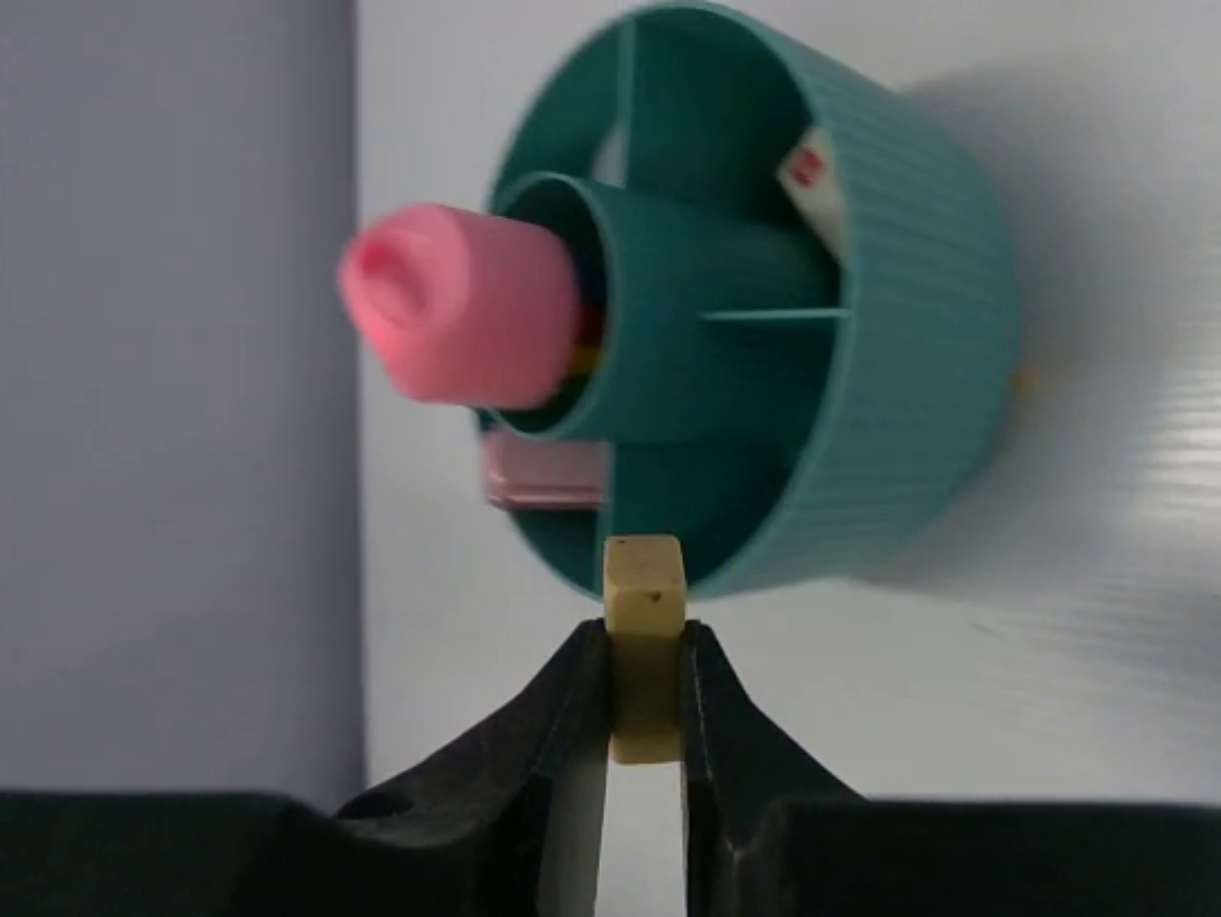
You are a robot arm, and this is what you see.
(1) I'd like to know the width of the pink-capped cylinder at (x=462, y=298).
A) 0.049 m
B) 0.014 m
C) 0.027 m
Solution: A) 0.049 m
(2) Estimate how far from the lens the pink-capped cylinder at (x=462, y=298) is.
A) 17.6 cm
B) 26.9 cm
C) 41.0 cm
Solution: A) 17.6 cm
